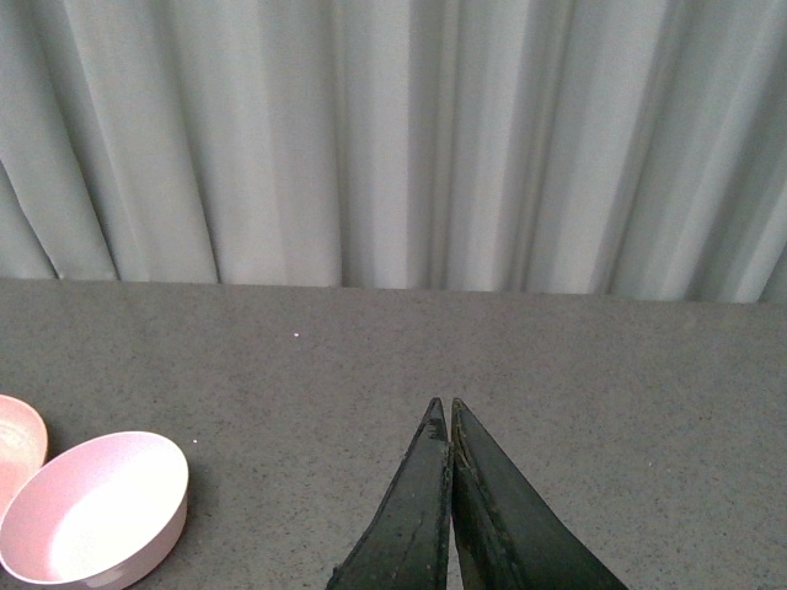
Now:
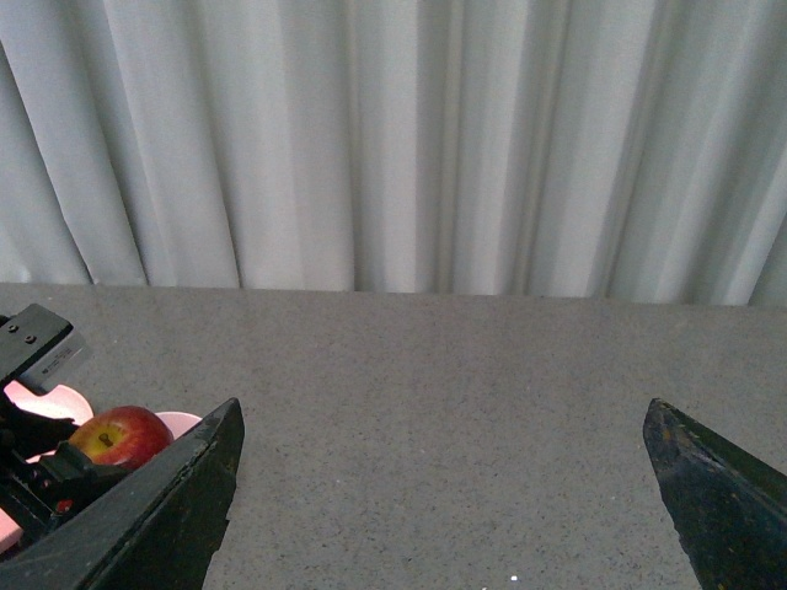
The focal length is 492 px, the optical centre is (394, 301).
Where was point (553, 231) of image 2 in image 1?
[555, 224]
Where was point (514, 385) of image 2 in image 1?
[514, 393]
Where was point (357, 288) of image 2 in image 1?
[344, 283]
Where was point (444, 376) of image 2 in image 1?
[438, 384]
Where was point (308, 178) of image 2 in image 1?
[289, 166]
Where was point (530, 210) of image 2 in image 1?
[530, 201]
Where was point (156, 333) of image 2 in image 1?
[125, 335]
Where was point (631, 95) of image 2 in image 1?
[643, 76]
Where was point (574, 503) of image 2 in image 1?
[582, 531]
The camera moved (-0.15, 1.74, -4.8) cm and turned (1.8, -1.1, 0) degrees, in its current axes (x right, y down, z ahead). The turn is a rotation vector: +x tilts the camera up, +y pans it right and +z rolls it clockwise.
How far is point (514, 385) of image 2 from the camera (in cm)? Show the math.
Same point in image 1: (514, 393)
Lens distortion: small
Corrected for the turn = (514, 393) rotated by (-1.8, 1.1, 0) degrees = (525, 410)
Shift in y = 410 - 385 = 25 px
Pixels from centre = 410 - 301 = 109 px
Depth = (focal length × move down - pixels from centre × move ahead) / shift = (492 × 1.74 - 109 × (-4.8)) / 25 = (856.08 - (-523.2)) / 25 = 1379.28 / 25 = 55.2 cm
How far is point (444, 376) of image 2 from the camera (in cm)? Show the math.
Same point in image 1: (438, 384)
Lens distortion: small
Corrected for the turn = (438, 384) rotated by (-1.8, 1.1, 0) degrees = (448, 400)
Shift in y = 400 - 376 = 24 px
Pixels from centre = 400 - 301 = 99 px
Depth = (focal length × move down - pixels from centre × move ahead) / shift = (492 × 1.74 - 99 × (-4.8)) / 24 = (856.08 - (-475.2)) / 24 = 1331.28 / 24 = 55.5 cm
